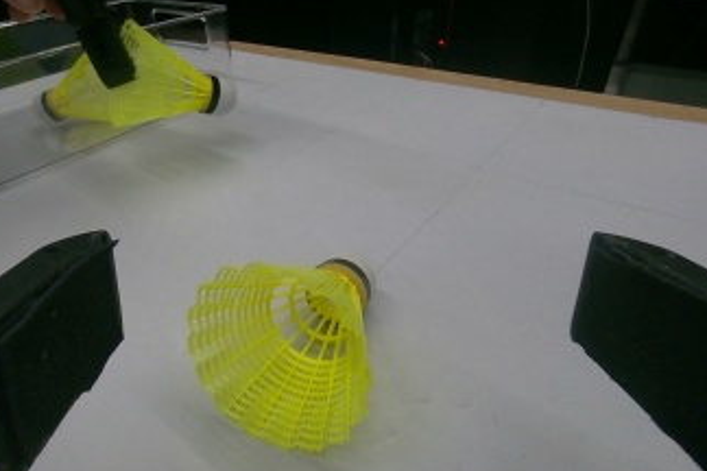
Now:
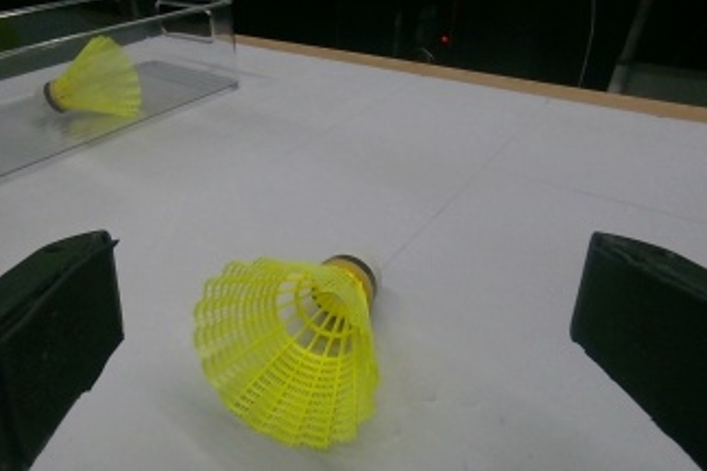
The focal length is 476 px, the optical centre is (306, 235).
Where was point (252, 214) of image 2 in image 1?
[247, 219]
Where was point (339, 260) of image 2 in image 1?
[333, 264]
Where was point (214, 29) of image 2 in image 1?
[210, 36]
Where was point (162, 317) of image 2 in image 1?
[158, 323]
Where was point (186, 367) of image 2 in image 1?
[182, 372]
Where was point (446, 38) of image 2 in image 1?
[443, 41]
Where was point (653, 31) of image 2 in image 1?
[648, 32]
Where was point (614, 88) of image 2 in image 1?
[610, 89]
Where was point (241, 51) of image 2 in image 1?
[236, 57]
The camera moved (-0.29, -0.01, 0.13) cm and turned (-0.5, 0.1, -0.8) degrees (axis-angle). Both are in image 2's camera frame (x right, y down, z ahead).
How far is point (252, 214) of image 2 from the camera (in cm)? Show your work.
Same point in image 1: (247, 219)
Lens distortion: small
Without the rotation = (247, 219) rotated by (0.5, -0.1, 0.8) degrees = (246, 214)
Disparity in x = 246 − 252 = -6 px, too small to triangulate
Depth by eye ≈ 27.1 cm
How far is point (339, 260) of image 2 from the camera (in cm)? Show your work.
Same point in image 1: (333, 264)
Lens distortion: small
Without the rotation = (333, 264) rotated by (0.5, -0.1, 0.8) degrees = (332, 260)
Disparity in x = 332 − 339 = -7 px, too small to triangulate
Depth by eye ≈ 18.9 cm
